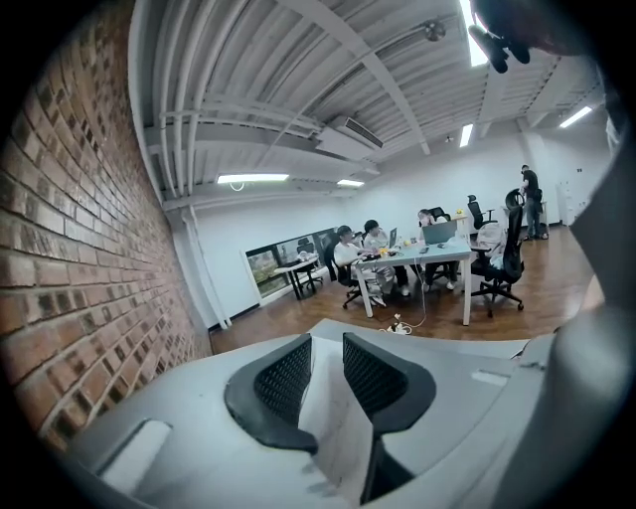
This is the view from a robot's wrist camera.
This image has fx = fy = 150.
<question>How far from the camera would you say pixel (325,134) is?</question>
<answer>about 1.92 m</answer>
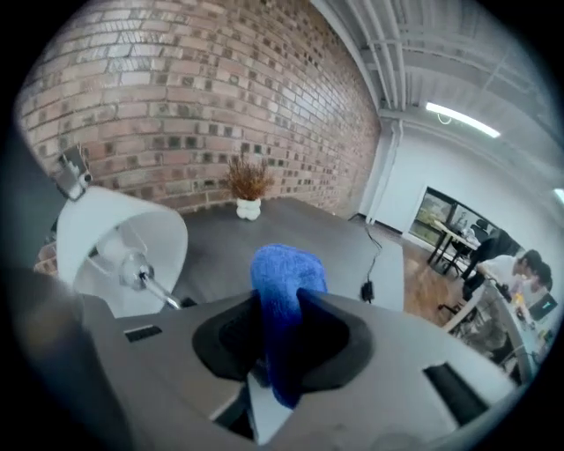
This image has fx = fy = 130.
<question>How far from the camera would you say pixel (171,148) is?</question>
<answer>about 0.39 m</answer>
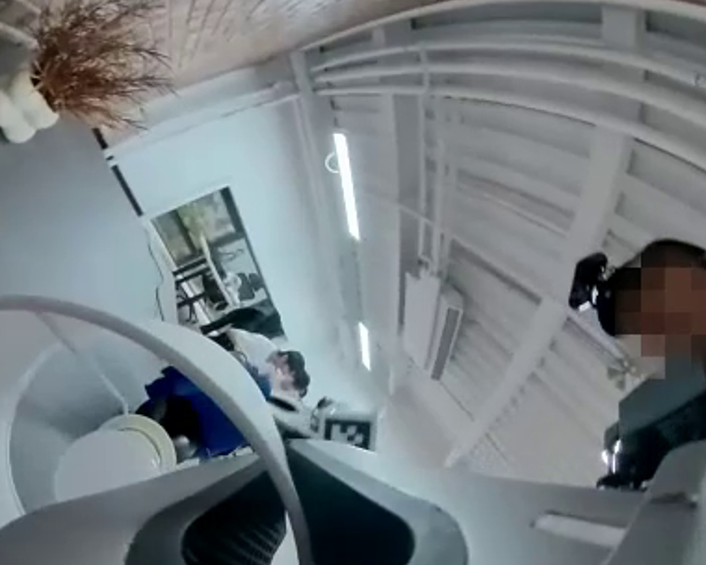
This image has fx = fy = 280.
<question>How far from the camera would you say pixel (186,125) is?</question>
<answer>about 2.69 m</answer>
